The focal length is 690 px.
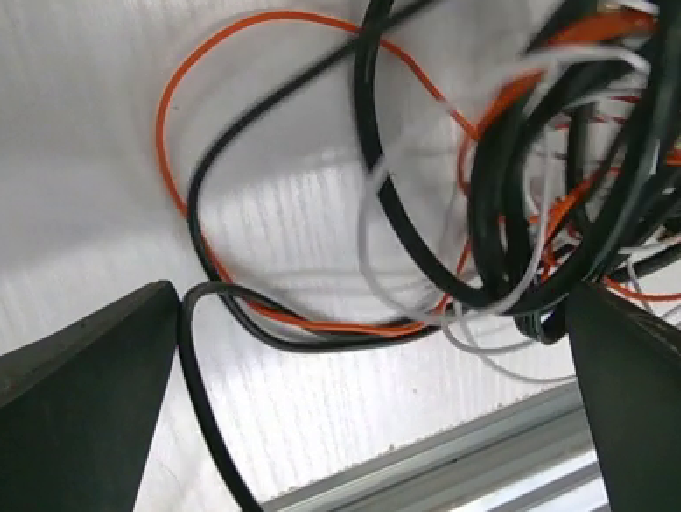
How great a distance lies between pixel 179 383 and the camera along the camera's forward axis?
0.669 feet

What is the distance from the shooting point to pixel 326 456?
238 millimetres

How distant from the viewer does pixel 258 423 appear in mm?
220

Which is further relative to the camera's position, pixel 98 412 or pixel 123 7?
pixel 123 7

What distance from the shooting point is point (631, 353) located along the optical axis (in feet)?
0.368

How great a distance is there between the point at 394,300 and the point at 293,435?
56 mm

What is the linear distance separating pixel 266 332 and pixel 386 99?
77mm

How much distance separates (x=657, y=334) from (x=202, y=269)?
0.122 meters

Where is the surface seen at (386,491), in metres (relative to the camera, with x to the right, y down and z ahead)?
(0.016, 0.089, 0.264)

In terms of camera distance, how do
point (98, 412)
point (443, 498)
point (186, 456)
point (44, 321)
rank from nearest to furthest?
point (98, 412), point (44, 321), point (186, 456), point (443, 498)

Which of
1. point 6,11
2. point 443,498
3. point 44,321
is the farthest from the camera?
point 443,498

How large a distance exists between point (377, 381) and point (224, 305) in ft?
0.205

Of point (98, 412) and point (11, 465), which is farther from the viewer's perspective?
point (98, 412)

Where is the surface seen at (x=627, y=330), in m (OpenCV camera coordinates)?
(0.047, 0.013, 0.114)

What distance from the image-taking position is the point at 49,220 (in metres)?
0.171

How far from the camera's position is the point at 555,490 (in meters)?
0.294

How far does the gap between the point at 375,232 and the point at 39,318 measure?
9.4 centimetres

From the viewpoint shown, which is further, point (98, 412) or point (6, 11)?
point (6, 11)

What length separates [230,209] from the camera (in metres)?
0.186

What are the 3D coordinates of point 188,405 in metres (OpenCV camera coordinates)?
(-0.046, 0.044, 0.208)

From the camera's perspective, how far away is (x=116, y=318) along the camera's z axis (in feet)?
0.402

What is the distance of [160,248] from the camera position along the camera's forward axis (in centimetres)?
18.4

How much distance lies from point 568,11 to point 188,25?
0.088 meters
